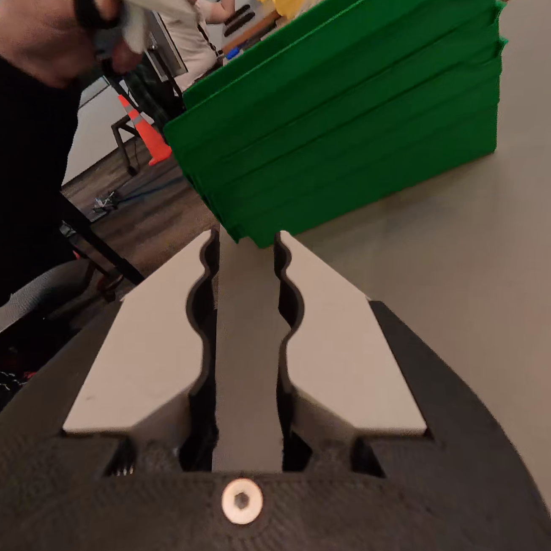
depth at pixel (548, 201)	0.29 m
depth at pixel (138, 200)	3.02 m
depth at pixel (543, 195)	0.30 m
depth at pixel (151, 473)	0.05 m
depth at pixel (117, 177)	3.93 m
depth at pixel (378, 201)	0.39 m
